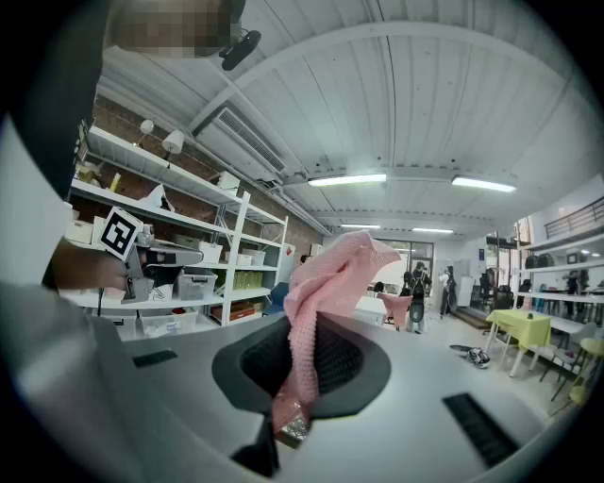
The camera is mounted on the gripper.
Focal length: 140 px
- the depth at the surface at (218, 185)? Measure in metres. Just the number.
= 1.5
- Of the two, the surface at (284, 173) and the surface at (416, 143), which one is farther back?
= surface at (284, 173)
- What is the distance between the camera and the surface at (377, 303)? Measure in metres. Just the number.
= 1.7
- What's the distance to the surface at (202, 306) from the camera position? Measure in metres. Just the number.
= 1.8
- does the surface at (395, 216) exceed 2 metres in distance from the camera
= yes
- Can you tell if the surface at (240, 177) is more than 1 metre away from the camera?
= yes
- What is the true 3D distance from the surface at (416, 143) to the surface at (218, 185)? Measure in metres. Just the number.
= 2.6
